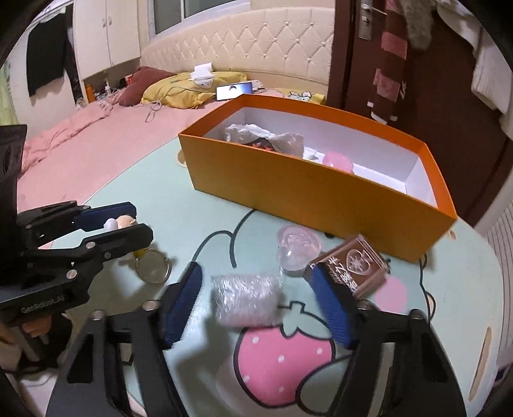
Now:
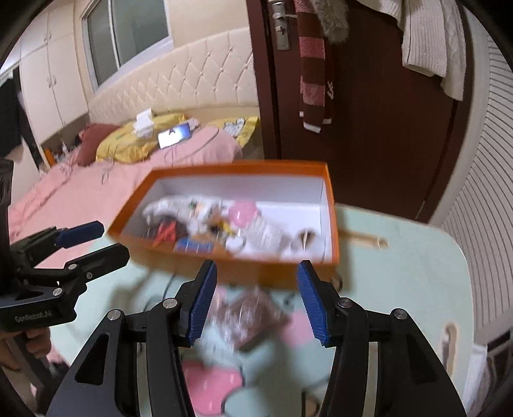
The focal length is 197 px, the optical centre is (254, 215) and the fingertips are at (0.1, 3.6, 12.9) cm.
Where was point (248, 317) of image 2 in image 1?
[356, 264]
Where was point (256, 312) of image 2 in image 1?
[366, 260]
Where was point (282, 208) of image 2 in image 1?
[372, 172]
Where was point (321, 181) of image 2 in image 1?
[416, 157]
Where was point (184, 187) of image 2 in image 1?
[268, 122]
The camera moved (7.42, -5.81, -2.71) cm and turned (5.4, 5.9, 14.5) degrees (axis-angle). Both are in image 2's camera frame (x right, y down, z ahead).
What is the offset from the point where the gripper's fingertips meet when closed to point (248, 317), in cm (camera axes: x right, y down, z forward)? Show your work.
Same point in image 1: (356, 264)
Lens distortion: too large to triangulate
Depth by eye ~ 15.3 cm
Right of the camera ~ -0.5 cm
Down from the camera ~ 8.7 cm
Offset = (right, down, depth) - fingertips = (-0.5, 8.7, 15.3) - (0.1, 3.6, 12.9) = (-0.6, 5.1, 2.4) cm
Between the fingers? no
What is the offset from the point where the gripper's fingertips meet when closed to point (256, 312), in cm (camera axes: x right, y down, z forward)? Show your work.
Same point in image 1: (366, 260)
Lens distortion: too large to triangulate
Depth by eye ~ 15.5 cm
Right of the camera ~ 0.1 cm
Down from the camera ~ 8.3 cm
Offset = (right, down, depth) - fingertips = (0.1, 8.3, 15.5) - (0.1, 3.6, 12.9) = (0.0, 4.7, 2.6) cm
Between the fingers? no
